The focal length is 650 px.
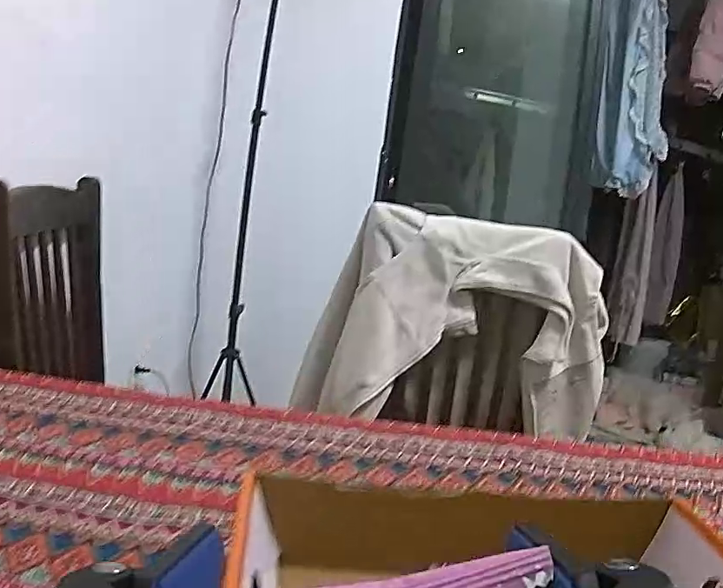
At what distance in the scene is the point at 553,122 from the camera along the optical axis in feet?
6.772

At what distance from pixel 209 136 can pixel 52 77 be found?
834 mm

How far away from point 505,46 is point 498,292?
3.760ft

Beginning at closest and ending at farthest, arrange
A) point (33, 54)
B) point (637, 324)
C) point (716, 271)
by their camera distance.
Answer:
point (33, 54) < point (637, 324) < point (716, 271)

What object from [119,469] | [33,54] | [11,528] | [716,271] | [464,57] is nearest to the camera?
[11,528]

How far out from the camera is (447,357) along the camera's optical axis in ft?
4.203

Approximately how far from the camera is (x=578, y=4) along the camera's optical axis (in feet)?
6.484

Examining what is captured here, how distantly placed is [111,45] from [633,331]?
281.9 centimetres

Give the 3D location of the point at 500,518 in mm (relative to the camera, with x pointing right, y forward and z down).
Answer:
(98, 427, 155)

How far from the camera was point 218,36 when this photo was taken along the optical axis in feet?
5.599

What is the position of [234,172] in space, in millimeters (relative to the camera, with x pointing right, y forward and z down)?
(-358, 1802, -348)

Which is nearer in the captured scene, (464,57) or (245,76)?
(245,76)

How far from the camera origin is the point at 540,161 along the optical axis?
2094mm

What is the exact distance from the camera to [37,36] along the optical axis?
854 mm

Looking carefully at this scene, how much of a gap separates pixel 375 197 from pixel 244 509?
1.673 m

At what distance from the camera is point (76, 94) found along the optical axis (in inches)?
40.53

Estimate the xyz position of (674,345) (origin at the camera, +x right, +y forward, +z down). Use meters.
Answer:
(1.937, 3.689, 0.278)

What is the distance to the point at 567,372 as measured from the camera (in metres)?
1.247

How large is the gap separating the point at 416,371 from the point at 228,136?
917mm

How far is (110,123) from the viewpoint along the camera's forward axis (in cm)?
119.6

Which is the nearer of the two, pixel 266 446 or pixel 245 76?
pixel 266 446

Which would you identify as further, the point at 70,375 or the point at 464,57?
the point at 464,57

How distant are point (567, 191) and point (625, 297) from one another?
51.64 inches
